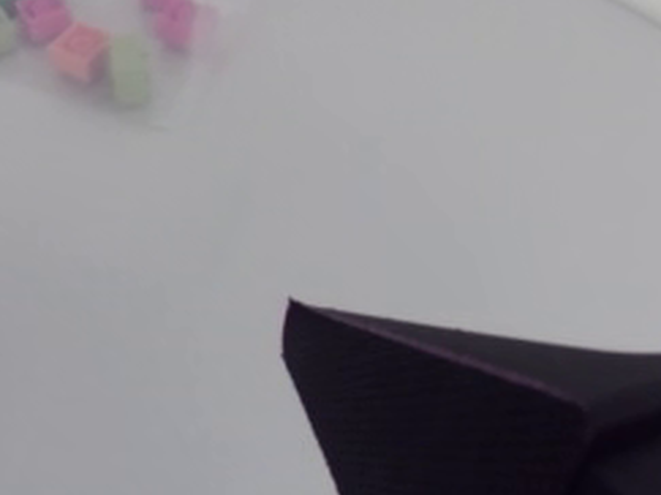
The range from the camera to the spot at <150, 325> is 29 cm.
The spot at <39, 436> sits 25 cm from the camera.
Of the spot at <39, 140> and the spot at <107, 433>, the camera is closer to the spot at <107, 433>.
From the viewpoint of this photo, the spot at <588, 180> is 42 cm away.
